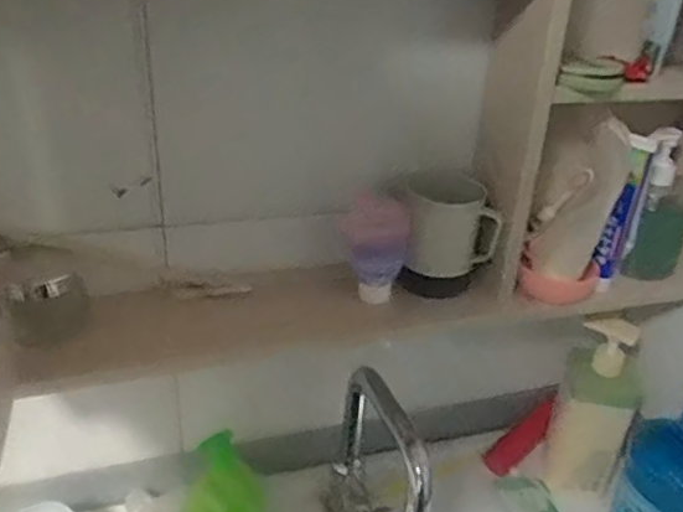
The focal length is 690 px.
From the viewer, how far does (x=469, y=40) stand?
2.186ft

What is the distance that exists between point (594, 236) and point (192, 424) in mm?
476

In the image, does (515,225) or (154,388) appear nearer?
(515,225)

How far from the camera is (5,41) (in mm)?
565

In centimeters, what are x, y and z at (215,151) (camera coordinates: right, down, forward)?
(-13.3, -11.0, 73.7)

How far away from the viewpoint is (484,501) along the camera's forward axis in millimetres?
845

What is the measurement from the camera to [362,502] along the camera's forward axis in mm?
799

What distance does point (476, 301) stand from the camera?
719 millimetres

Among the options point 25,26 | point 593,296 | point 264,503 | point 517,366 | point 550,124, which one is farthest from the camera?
point 517,366

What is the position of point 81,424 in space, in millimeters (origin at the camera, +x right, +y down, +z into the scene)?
(-280, 182, 765)

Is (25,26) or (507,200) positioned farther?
(507,200)

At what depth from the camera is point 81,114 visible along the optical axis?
1.988 feet

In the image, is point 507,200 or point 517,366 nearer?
point 507,200

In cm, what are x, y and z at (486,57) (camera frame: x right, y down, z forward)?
(14.0, -19.1, 65.7)

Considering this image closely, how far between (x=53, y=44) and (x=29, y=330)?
0.24 meters

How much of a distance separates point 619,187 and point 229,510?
0.52m

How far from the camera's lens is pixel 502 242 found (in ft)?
2.25

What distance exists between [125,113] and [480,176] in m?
0.35

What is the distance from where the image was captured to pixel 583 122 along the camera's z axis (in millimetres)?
656

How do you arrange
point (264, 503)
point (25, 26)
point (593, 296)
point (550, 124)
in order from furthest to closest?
point (264, 503), point (593, 296), point (550, 124), point (25, 26)

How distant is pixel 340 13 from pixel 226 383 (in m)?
0.42

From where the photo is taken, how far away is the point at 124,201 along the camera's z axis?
2.105 feet

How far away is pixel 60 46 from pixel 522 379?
0.66 metres
